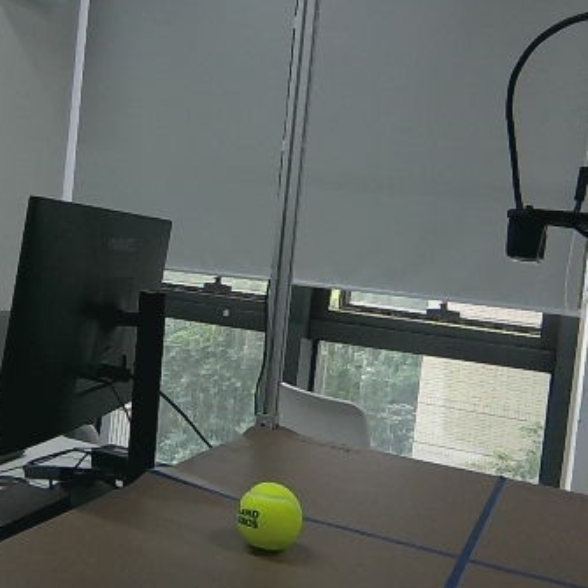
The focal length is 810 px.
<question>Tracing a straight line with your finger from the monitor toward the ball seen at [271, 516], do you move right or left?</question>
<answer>Right.</answer>
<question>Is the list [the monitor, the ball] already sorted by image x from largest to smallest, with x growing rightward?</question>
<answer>No.</answer>
